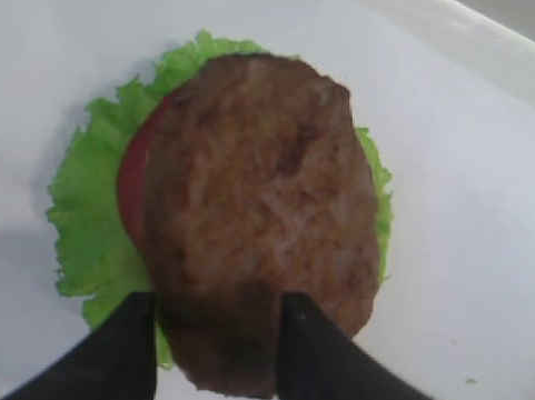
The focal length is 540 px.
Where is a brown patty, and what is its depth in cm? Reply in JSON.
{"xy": [263, 202], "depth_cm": 12.1}
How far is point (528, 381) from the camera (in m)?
0.219
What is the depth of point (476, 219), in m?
0.212
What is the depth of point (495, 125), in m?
0.208
